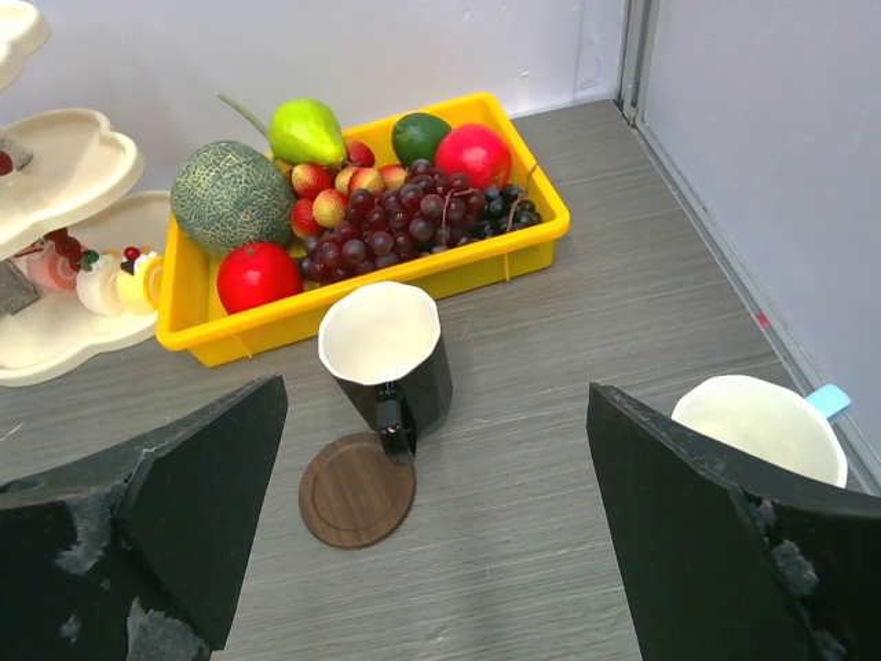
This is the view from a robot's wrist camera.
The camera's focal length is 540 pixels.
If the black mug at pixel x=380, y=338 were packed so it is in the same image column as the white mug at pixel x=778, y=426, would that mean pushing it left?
no
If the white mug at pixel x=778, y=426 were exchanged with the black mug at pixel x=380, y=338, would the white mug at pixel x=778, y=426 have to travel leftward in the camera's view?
yes
